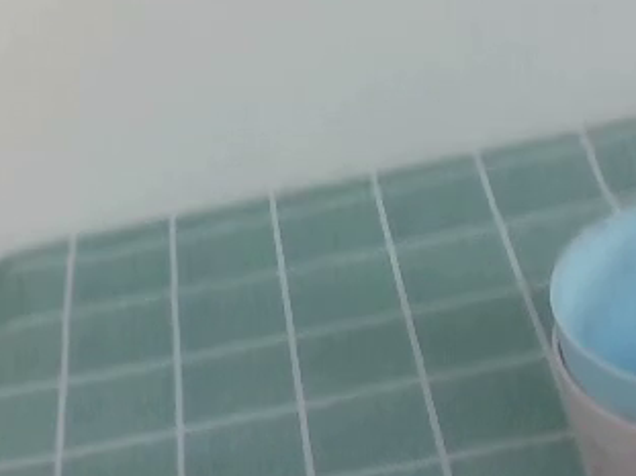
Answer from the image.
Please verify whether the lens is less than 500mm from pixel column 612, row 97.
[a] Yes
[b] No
b
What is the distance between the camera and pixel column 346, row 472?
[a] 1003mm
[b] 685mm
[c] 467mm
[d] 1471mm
c
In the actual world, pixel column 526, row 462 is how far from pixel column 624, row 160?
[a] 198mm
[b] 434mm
a
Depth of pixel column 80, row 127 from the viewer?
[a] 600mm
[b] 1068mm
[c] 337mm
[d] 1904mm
a
